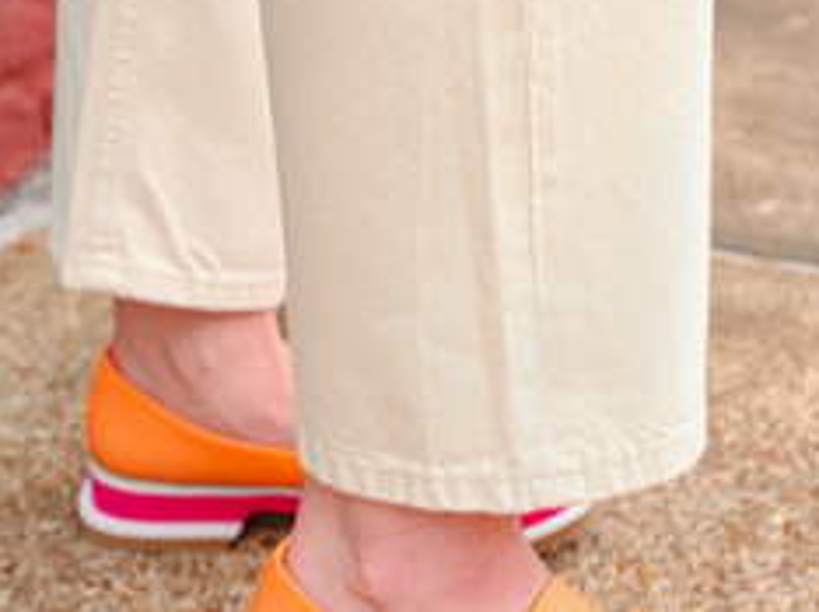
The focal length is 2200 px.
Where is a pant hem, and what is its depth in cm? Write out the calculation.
Position in the image: (502, 480)
Opposite edges: (316, 477), (698, 459)
Apparent size = √((698 − 316)² + (477 − 459)²) = 382 px
Real size ≈ 14.5 cm
Distance from the camera = focal length × real size ÷ apparent size = 2200 × 14.5 ÷ 382 = 83.5 cm
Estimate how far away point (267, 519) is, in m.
1.13
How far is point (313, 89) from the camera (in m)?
0.82
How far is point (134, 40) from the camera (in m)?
1.02
